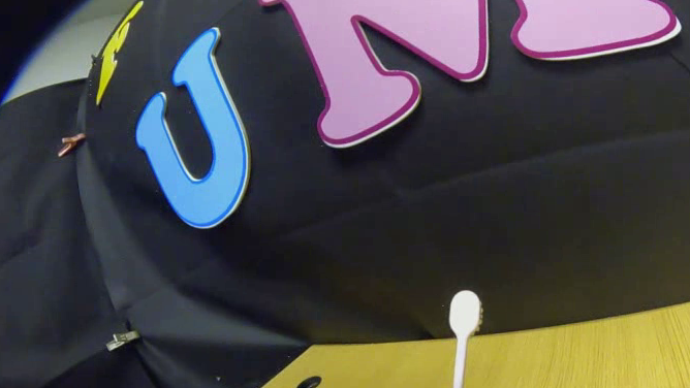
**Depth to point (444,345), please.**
37.8 centimetres

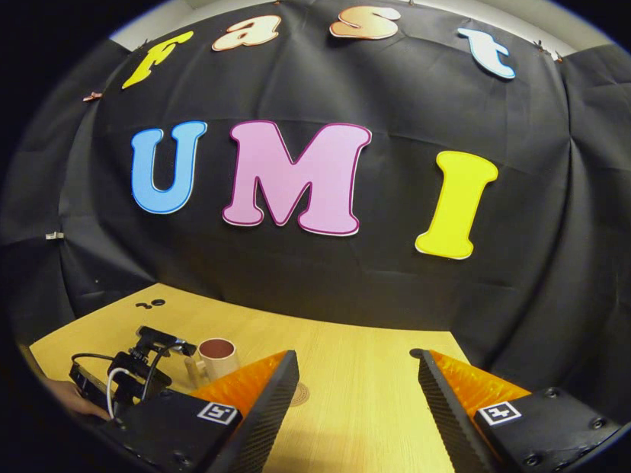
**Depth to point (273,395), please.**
8.9 centimetres

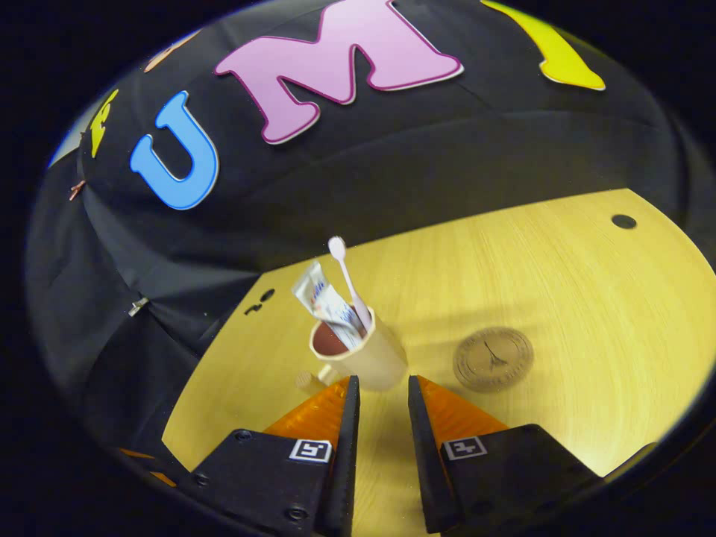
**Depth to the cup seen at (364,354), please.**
19.0 centimetres

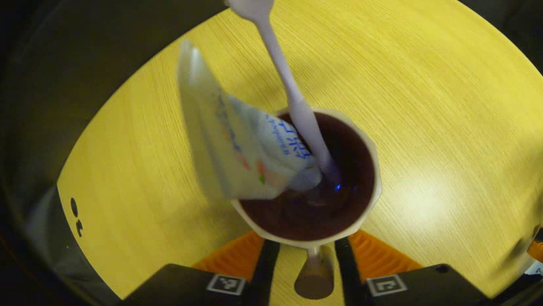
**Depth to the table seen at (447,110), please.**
16.9 centimetres

